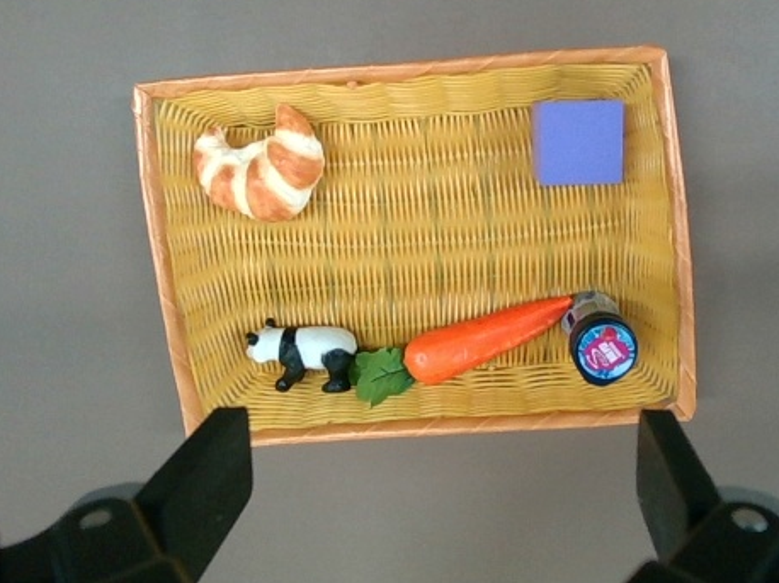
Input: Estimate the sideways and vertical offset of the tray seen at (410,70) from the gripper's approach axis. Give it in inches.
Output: left by 1.7, up by 5.0
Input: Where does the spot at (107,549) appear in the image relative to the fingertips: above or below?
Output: below
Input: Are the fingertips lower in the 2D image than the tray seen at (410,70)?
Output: yes
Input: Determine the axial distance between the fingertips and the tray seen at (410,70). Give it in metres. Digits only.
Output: 0.324
